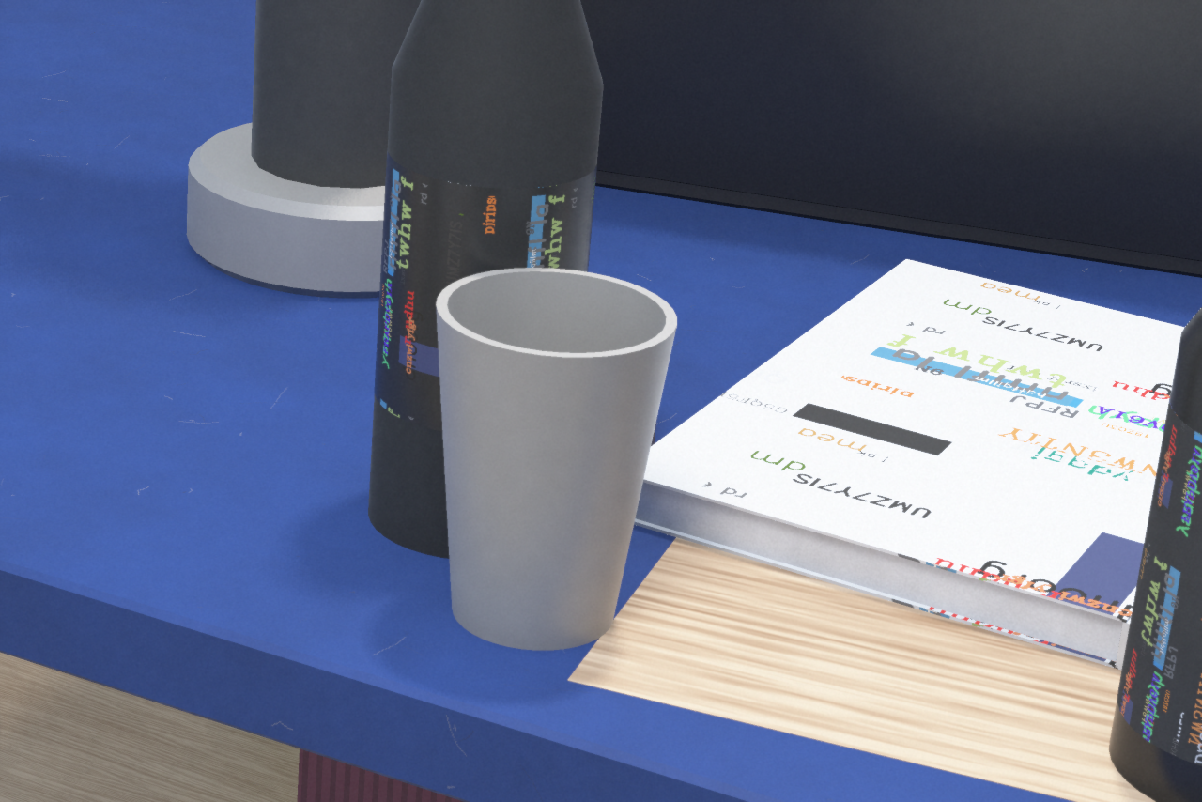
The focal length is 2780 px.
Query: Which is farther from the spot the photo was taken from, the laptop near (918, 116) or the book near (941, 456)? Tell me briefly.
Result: The laptop is further.
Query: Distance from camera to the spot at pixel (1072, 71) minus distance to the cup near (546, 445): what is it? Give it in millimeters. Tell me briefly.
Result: The spot at pixel (1072, 71) is farther by 319 millimetres.
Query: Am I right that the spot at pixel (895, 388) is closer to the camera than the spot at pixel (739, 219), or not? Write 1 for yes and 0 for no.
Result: 1
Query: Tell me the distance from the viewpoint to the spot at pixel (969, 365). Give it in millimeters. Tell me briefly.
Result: It's 944 millimetres away.
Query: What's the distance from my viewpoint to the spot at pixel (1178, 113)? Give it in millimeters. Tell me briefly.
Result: Depth: 1052 millimetres.
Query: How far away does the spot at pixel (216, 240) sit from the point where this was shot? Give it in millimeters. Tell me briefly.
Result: It's 1003 millimetres away.
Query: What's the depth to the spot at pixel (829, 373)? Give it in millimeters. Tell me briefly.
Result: Maybe 927 millimetres.
